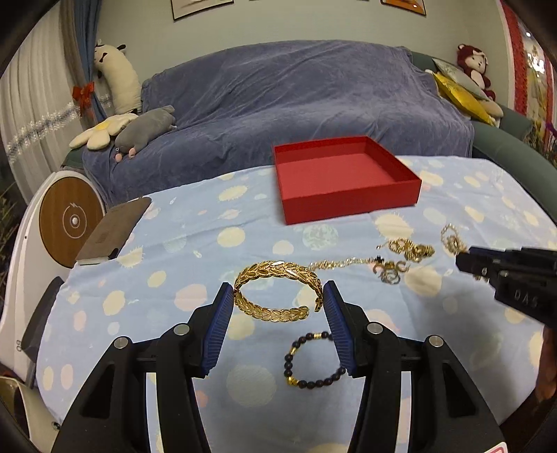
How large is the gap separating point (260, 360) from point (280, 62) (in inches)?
56.78

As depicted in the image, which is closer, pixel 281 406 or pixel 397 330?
pixel 281 406

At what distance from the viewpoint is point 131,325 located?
0.227m

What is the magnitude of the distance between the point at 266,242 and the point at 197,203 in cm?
20.6

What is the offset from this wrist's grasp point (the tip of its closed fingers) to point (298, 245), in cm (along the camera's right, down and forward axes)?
(2.6, -2.0, 17.3)

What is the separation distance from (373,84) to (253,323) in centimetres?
145.4

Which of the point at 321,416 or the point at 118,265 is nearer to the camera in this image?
the point at 321,416

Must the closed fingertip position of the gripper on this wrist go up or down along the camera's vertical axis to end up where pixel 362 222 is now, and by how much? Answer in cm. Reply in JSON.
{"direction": "up", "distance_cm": 5.4}

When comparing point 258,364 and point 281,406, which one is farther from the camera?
point 258,364

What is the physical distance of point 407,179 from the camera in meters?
0.340

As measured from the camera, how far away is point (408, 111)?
84.5cm

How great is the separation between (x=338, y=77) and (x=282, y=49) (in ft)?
1.434

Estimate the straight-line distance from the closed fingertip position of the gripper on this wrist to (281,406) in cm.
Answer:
12.5

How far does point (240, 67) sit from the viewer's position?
1042 mm

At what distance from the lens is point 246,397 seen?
161 millimetres

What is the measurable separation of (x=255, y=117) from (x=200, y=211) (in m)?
0.752

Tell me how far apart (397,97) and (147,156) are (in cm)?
144.8

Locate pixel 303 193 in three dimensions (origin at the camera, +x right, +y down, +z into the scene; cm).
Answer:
(4.4, -7.8, 40.1)

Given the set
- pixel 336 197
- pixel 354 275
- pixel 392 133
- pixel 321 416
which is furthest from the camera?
pixel 392 133

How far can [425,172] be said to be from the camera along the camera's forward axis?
414 mm

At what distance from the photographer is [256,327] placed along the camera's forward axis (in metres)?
0.219

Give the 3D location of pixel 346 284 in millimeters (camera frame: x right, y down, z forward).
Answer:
(80, 60, 244)

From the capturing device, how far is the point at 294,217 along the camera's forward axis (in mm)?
329

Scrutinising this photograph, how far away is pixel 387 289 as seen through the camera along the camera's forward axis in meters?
0.228

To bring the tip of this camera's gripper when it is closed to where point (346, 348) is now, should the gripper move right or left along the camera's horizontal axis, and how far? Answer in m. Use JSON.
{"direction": "right", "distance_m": 0.025}

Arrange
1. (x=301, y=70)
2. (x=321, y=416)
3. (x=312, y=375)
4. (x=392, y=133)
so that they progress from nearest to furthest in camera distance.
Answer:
(x=321, y=416) → (x=312, y=375) → (x=392, y=133) → (x=301, y=70)

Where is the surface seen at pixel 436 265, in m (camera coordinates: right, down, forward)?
(0.213, 0.042, 0.236)
